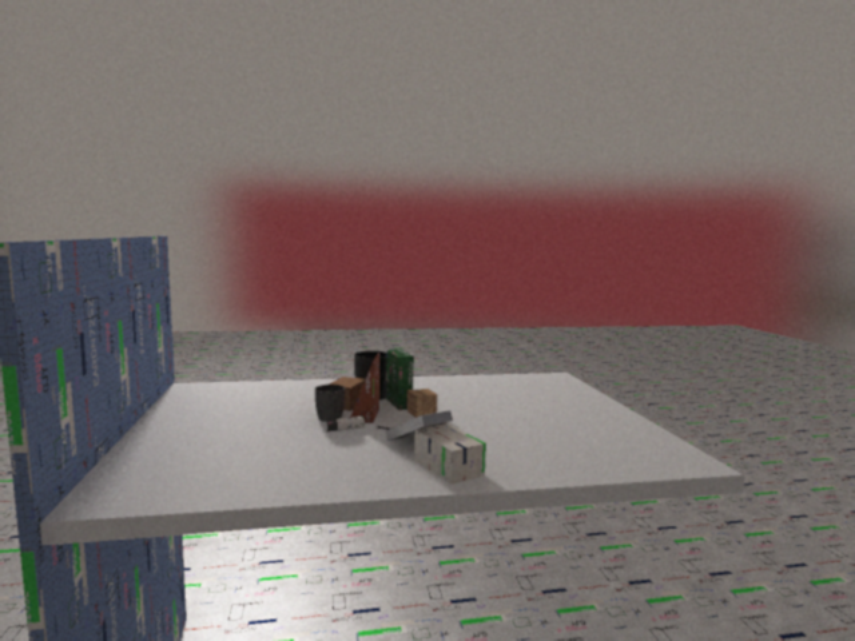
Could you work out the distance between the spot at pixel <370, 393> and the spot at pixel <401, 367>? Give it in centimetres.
10.2
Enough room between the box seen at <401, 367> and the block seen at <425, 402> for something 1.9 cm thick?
no
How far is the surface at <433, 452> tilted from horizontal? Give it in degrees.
90
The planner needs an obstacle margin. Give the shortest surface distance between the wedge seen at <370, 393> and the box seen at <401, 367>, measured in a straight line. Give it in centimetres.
3.6
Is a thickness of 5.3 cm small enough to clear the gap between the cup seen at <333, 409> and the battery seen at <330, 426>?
no
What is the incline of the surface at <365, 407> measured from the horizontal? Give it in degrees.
90
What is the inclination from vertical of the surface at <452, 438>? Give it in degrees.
90
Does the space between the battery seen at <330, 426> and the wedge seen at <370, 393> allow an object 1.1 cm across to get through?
yes
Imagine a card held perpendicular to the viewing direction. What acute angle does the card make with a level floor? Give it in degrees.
81
